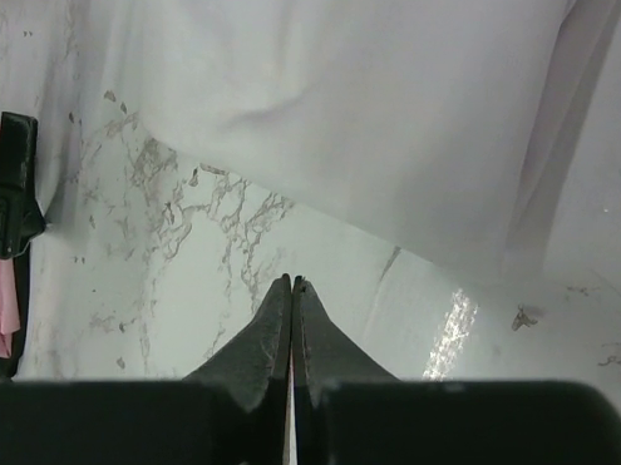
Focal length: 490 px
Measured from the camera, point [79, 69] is 35.9 centimetres away.
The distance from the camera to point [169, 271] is 29.3 centimetres.
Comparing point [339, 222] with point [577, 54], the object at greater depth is point [339, 222].
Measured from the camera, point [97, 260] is 35.2 centimetres away.
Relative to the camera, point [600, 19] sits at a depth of 14.3 centimetres.
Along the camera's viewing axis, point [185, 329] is 28.6 centimetres out.
